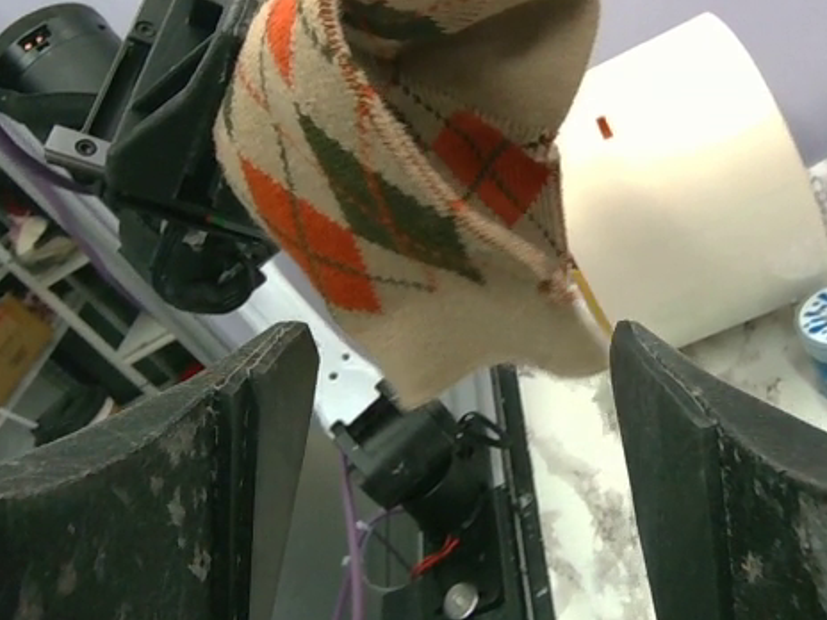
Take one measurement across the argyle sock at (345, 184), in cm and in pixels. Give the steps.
True span: about 7.7 cm
Opposite edges: (231, 187), (559, 180)
Apparent span = sqrt((559 - 231)^2 + (187 - 180)^2) = 328 px
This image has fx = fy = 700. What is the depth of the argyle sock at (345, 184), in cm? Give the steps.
Distance = focal length * true span / apparent span = 700 * 7.7 / 328 = 16.4 cm
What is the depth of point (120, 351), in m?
2.58
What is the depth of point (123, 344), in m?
2.62
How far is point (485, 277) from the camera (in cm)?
15.6
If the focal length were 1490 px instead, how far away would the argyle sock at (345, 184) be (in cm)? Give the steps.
Distance = focal length * true span / apparent span = 1490 * 7.7 / 328 = 35.0 cm
